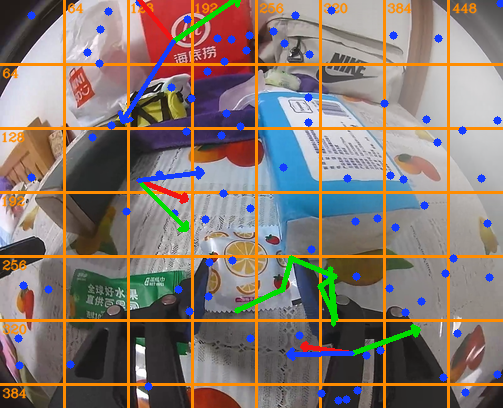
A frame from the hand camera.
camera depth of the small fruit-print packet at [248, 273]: 4.6 in
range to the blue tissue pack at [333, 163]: 3.9 in
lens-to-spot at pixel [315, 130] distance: 4.7 in
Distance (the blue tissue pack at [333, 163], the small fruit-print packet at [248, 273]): 3.2 in
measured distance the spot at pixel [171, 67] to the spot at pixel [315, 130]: 15.8 in
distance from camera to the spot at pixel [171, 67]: 12.2 in
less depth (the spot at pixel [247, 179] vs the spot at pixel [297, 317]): the spot at pixel [297, 317]
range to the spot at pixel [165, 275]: 4.4 in
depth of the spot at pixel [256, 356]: 3.5 in
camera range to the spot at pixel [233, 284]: 4.4 in
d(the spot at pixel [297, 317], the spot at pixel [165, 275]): 3.4 in
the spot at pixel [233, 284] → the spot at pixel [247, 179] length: 3.9 in
